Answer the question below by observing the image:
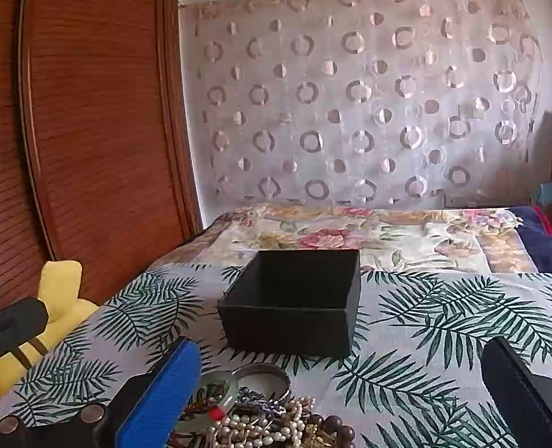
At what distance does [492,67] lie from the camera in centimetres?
165.0

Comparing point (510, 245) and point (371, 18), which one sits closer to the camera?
point (510, 245)

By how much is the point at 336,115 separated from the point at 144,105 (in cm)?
125.2

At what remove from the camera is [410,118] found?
1958 mm

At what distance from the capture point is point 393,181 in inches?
83.77

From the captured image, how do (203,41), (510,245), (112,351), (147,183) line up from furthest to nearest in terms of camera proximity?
(203,41)
(147,183)
(510,245)
(112,351)

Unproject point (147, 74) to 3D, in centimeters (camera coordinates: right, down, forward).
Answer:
(-54.4, -60.2, 125.5)

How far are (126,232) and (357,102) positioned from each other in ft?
5.09

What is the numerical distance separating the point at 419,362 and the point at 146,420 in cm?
27.6

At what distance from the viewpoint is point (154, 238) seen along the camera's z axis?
1359 millimetres

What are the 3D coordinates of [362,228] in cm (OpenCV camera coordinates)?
(34.9, 1.8, 137.6)

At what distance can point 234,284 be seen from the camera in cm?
36.9

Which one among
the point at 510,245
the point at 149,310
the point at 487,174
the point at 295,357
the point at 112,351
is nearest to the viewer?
the point at 295,357

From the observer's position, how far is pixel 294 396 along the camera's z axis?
0.895 feet

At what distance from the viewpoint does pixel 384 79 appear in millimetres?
1931

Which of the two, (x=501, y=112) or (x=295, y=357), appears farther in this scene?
(x=501, y=112)

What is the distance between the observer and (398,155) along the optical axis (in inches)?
81.22

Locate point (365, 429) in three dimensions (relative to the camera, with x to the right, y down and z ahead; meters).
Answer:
(0.063, 0.158, 0.225)

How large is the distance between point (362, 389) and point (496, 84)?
7.008 feet

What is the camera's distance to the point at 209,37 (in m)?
2.17

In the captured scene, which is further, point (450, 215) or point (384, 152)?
point (384, 152)

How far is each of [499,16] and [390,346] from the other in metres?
2.23

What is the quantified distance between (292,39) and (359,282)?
2.06 m
